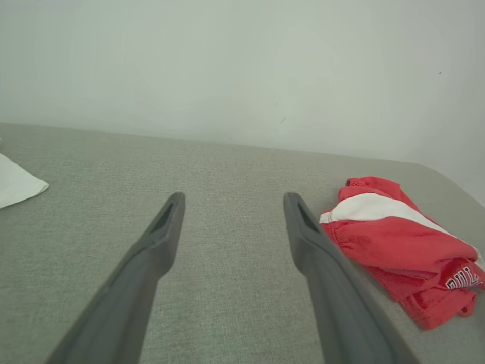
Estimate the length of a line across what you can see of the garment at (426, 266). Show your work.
True size ≈ 18.3 cm
Opposite edges: (343, 187), (472, 310)
Size in the image = √((472 - 343)² + (310 - 187)²) = 178 px
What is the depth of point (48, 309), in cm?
17.0
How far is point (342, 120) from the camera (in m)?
0.636
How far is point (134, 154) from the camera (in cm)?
33.8
